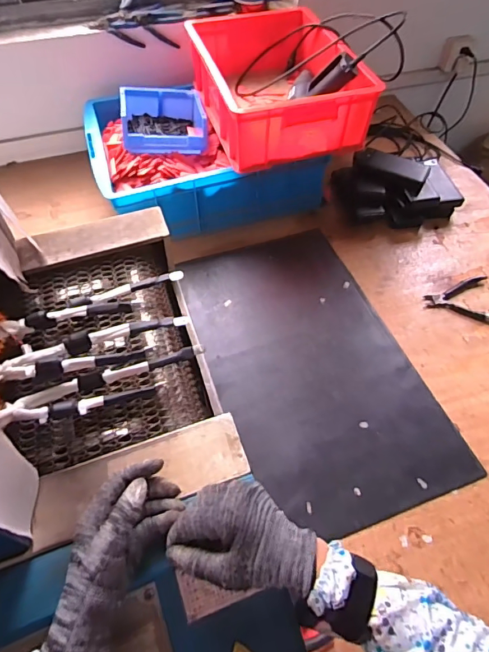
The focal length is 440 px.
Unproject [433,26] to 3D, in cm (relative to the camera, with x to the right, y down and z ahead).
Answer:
(67.2, -106.2, 143.2)

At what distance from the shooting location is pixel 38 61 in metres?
0.93

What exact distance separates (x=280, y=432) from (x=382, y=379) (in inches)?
8.17

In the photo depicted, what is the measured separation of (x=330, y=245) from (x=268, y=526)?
26.46 inches

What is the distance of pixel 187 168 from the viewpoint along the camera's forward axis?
900 mm

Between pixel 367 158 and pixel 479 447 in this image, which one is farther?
pixel 367 158

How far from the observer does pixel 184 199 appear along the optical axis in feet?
2.85

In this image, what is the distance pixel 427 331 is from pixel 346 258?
0.22 meters

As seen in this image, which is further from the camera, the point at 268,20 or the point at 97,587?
the point at 268,20

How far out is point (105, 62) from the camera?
0.96m

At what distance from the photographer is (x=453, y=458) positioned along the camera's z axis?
2.331 feet

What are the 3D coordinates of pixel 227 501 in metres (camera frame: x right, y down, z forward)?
(-0.015, 0.152, 0.409)

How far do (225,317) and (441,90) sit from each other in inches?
40.57

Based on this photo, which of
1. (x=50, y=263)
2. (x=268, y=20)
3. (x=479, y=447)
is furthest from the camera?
(x=268, y=20)

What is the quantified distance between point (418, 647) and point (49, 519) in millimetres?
342

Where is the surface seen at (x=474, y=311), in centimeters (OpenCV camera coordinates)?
(45.0, -3.3, 85.7)

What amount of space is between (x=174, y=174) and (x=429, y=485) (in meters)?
0.71

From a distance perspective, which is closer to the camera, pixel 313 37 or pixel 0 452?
pixel 0 452

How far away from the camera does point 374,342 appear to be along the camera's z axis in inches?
32.60

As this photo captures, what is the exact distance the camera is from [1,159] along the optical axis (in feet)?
3.47

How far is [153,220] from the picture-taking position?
2.231 feet

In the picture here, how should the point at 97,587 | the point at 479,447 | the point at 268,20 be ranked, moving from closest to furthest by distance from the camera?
the point at 97,587
the point at 479,447
the point at 268,20

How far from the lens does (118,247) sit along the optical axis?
2.135 feet
